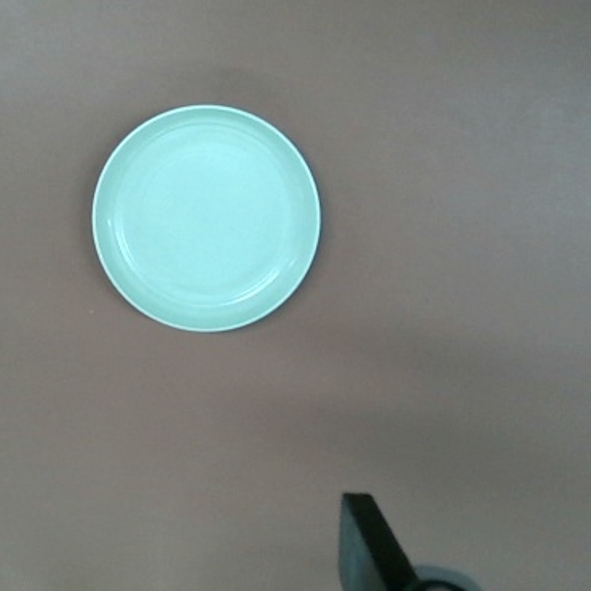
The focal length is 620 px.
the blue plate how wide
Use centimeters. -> Best guess: 19.9 cm.
